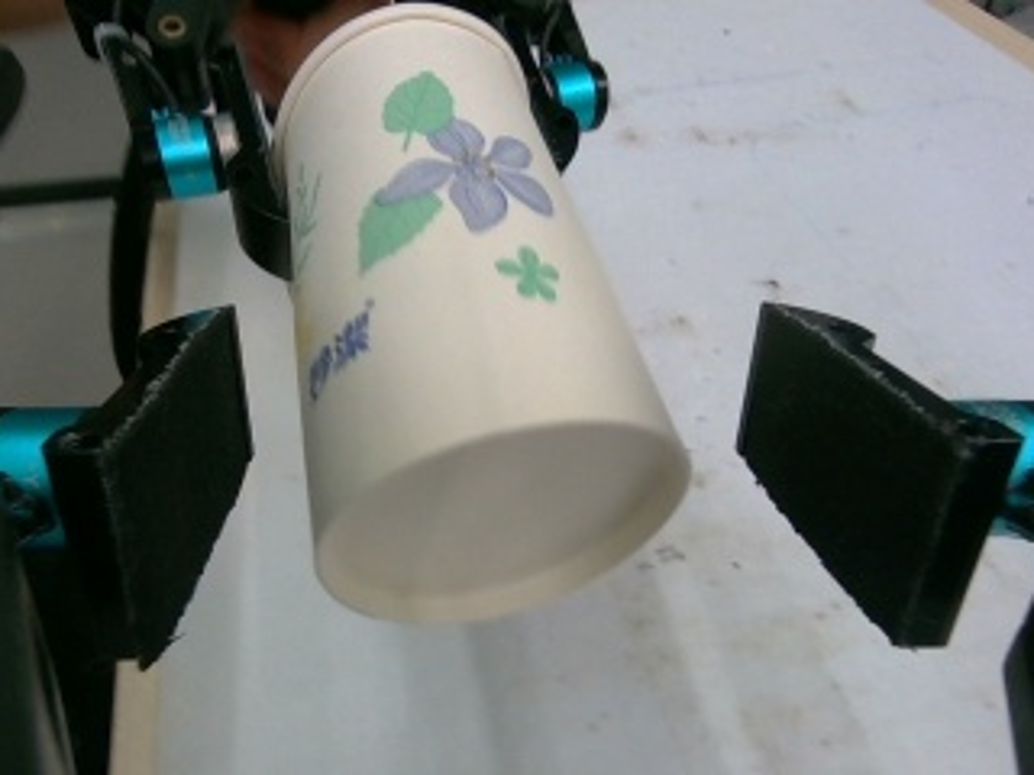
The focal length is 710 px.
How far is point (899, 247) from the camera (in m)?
0.32
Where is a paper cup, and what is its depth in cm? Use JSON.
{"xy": [499, 460], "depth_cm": 8.7}
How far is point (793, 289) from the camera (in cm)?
30.3
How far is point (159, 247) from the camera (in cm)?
32.7
